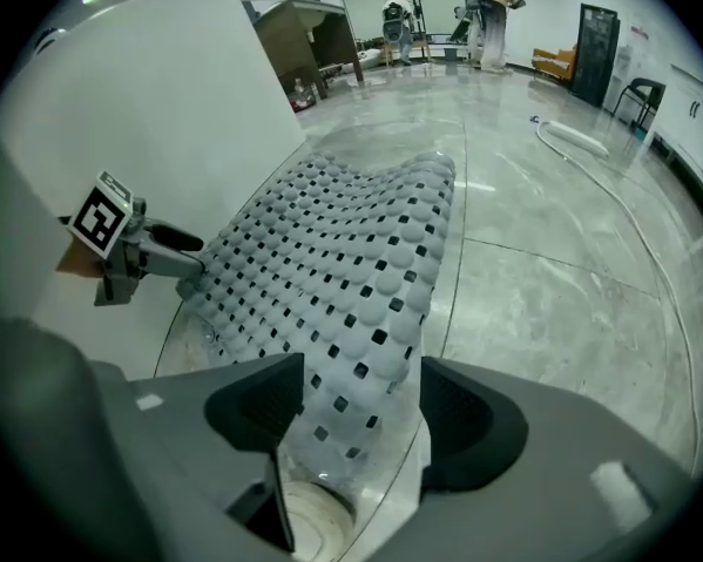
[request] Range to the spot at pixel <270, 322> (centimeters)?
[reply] Approximately 19 cm.
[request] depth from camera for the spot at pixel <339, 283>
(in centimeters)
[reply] Approximately 17 cm.
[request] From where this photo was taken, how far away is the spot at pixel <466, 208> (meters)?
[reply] Approximately 0.20 m.
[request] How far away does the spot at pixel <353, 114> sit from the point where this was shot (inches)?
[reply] Approximately 20 in.
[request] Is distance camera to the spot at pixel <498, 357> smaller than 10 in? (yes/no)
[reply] Yes.
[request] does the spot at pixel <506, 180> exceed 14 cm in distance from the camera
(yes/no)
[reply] Yes.
